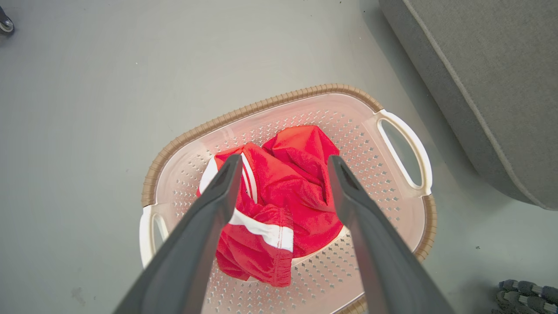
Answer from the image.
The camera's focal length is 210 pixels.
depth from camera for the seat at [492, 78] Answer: 31.2 centimeters
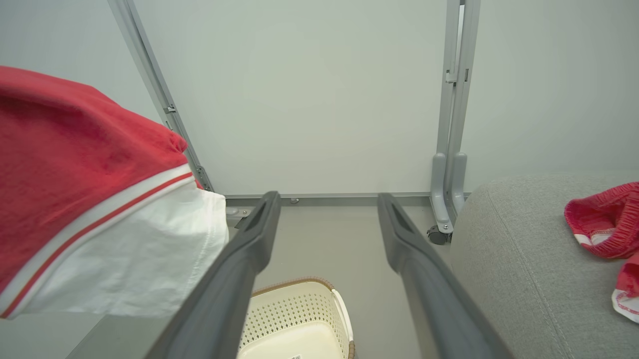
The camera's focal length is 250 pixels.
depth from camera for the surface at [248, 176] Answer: 103.6 centimeters
